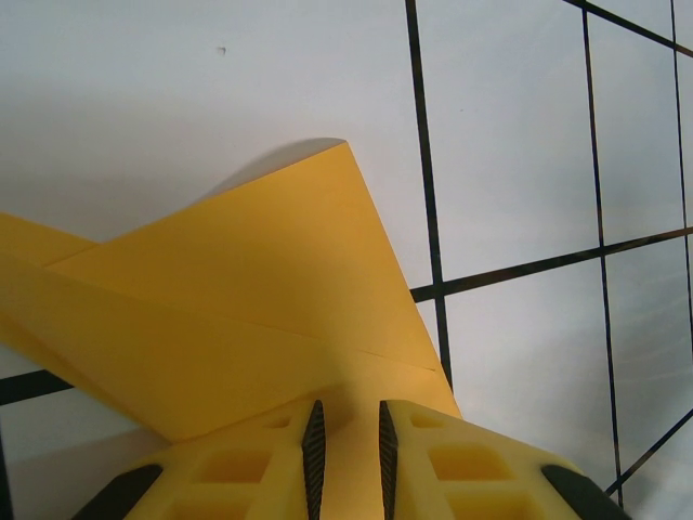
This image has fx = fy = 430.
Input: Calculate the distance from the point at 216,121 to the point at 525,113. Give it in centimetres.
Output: 11.0 centimeters.
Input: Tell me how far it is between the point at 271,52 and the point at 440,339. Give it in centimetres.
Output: 8.4 centimeters.
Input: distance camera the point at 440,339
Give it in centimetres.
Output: 12.0 centimeters.
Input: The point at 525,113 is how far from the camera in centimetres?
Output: 14.6 centimeters.
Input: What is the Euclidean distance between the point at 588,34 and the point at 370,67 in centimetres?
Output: 12.2 centimeters.
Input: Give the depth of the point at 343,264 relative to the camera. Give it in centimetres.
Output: 9.9 centimeters.
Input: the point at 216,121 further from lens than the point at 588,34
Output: No.
